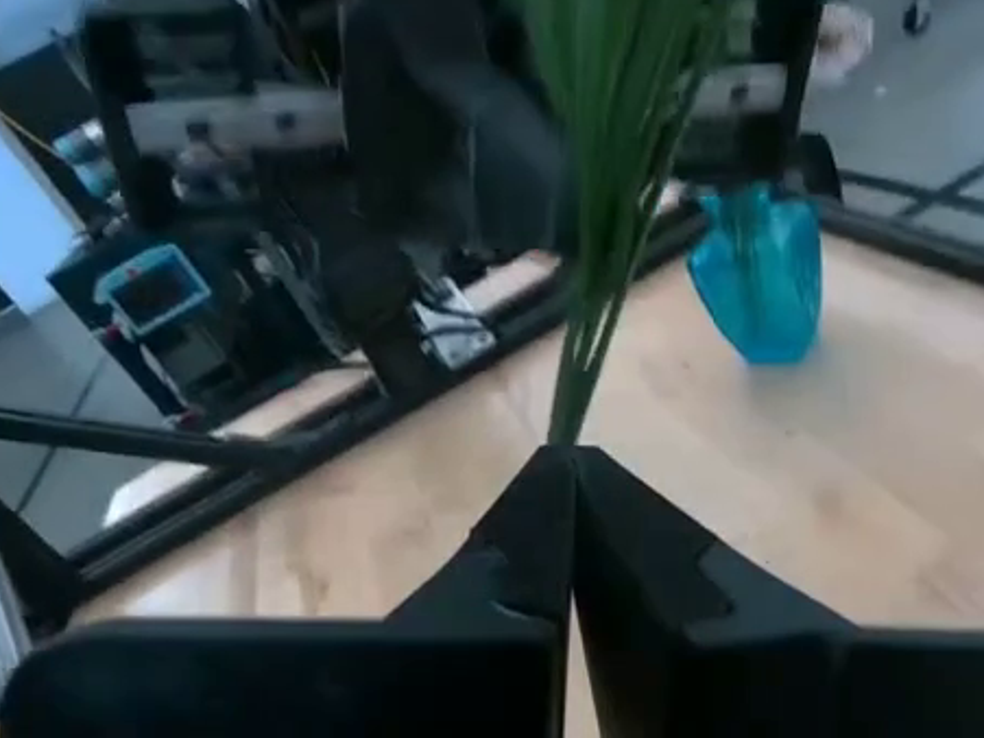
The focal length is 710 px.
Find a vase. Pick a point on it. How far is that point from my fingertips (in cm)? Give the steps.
Where the fingertips would meet: at (575, 470), depth ~ 10.9 cm
Vase: at (753, 260), depth ~ 44.7 cm
Forward = object depth - fingertip depth = 44.7 - 10.9 = 33.8 cm
Right of the fingertips ~ 14.6 cm
Down from the fingertips ~ -7.5 cm
Distance = sqrt(forward**2 + right**2 + down**2) = sqrt(33.8**2 + 14.6**2 + (-7.5)**2) = 37.6 cm
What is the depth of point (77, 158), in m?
2.322
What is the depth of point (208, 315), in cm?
268.9
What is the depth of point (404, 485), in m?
0.559
